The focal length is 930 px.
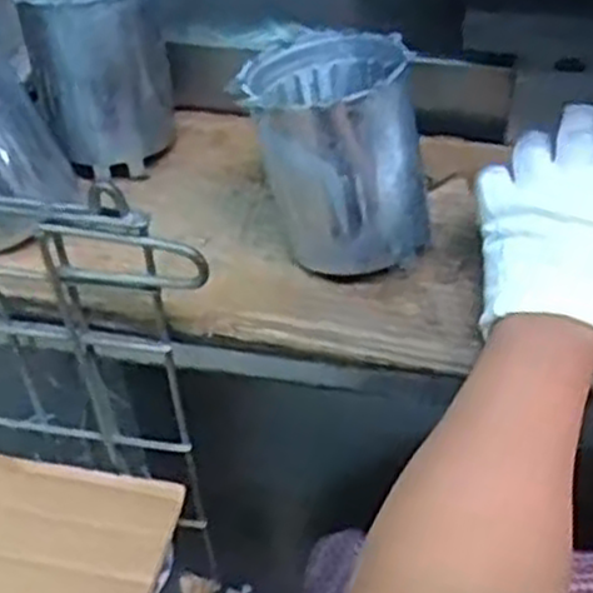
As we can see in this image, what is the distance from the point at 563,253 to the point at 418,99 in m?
0.209

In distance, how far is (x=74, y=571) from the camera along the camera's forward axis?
1.952 feet

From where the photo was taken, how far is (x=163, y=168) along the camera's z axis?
643 millimetres

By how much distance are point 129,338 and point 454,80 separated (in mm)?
278

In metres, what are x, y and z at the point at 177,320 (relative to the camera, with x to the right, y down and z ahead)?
(-0.068, 0.014, 0.533)

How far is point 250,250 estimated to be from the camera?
1.901ft

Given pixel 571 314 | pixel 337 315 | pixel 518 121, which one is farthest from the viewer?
pixel 518 121

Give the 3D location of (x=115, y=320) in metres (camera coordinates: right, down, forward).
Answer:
(-0.105, 0.014, 0.543)

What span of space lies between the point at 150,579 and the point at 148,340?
0.518 ft

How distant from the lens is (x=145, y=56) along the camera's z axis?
61.8cm

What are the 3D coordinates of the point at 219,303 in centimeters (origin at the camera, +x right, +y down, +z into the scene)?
(-4.5, 0.4, 54.3)

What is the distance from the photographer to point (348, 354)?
1.726 feet

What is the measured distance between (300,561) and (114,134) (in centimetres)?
52.3

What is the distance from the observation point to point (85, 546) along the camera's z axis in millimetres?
604

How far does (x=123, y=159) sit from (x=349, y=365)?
214mm

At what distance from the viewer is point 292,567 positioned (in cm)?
97.6

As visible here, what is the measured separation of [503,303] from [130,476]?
0.950 feet

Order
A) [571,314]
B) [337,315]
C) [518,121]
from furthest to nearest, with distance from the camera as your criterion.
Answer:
[518,121] → [337,315] → [571,314]

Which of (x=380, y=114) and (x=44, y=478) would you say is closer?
(x=380, y=114)

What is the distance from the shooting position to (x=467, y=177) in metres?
0.618

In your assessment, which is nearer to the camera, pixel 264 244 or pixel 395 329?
pixel 395 329

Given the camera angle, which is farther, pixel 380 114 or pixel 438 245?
pixel 438 245

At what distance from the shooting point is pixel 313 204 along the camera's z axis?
0.530m
